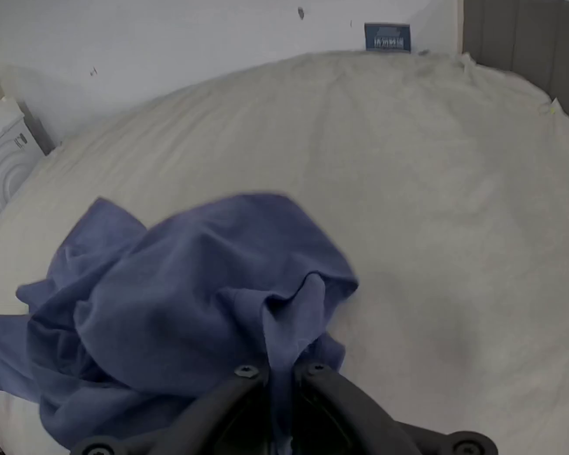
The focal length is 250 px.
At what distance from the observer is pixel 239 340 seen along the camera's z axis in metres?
0.137

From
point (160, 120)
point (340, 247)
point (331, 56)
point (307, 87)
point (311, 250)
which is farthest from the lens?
point (331, 56)

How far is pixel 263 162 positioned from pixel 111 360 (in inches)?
10.34

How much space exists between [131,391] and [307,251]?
0.165 m

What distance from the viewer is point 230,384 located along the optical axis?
0.073 metres

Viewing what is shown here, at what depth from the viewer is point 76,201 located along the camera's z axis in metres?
0.373

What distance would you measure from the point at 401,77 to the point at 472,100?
16.9 centimetres

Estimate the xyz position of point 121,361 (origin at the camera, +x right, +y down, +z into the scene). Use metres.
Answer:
(-0.109, 0.087, 0.125)

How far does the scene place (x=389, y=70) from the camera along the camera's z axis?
0.484m

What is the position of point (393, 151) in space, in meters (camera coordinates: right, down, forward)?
(0.129, -0.092, 0.270)

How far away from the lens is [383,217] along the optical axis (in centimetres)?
21.4

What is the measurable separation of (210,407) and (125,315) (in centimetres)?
11.3

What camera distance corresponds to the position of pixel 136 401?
0.121 meters

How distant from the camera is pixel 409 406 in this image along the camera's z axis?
0.381ft

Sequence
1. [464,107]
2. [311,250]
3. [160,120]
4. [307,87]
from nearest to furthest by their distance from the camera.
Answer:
[311,250]
[464,107]
[307,87]
[160,120]

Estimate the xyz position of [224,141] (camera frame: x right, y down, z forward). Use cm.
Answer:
(-9.2, -13.4, 36.3)

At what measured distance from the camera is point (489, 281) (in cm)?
15.2

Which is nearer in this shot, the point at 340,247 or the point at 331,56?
the point at 340,247

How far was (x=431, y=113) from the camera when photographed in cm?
31.7

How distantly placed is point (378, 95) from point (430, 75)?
0.694 feet

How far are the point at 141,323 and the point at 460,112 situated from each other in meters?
0.485

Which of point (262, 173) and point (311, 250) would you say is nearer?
point (311, 250)
